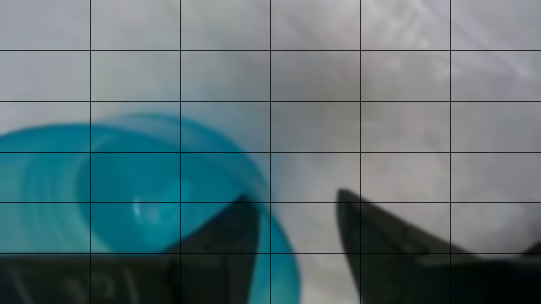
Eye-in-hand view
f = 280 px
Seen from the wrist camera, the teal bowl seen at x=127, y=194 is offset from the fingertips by 8.7 centimeters left.
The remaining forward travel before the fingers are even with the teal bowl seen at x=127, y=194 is 3.1 centimeters.
